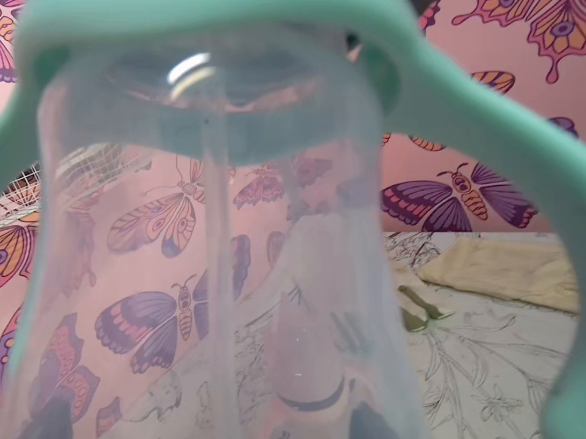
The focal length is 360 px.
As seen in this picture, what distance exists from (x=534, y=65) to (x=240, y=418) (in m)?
0.675

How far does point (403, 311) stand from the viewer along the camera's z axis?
0.554 metres

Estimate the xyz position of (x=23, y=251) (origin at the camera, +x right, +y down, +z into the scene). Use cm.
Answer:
(-40.5, 4.7, 47.1)

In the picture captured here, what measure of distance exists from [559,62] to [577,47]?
0.071 ft

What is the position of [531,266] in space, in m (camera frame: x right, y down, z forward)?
(0.307, 0.058, 0.573)

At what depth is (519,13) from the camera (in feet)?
1.882

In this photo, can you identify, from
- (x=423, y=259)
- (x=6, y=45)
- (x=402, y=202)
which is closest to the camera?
(x=6, y=45)

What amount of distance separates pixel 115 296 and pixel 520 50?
0.679m

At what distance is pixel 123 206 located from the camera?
59 millimetres

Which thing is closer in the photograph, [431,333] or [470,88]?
[470,88]

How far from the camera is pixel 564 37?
1.851ft

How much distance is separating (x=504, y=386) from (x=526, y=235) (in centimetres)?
30.7

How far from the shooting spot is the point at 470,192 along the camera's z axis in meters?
0.726

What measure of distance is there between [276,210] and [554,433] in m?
0.061

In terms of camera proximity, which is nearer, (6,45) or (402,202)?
(6,45)

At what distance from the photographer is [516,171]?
7.0 centimetres

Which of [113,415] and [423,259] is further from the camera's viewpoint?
[423,259]

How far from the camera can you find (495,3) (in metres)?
0.582

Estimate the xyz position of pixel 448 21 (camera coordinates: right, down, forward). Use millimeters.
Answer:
(229, -289, 620)

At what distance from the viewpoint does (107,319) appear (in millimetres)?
56

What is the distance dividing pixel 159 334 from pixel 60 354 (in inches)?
0.61

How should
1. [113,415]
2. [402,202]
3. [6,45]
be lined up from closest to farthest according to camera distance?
[113,415]
[6,45]
[402,202]

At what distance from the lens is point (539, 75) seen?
0.596 meters
